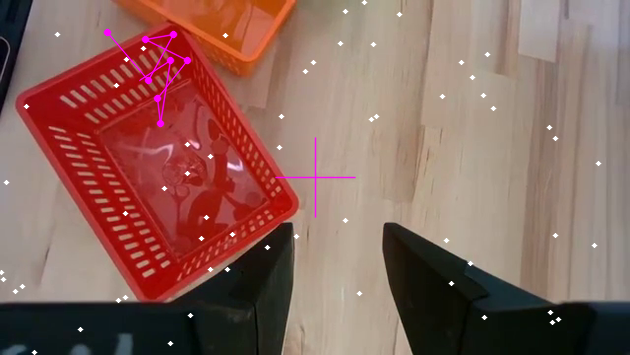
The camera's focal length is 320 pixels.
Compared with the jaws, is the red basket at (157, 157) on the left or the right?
left
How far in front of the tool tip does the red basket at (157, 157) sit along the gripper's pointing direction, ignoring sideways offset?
0.140 metres
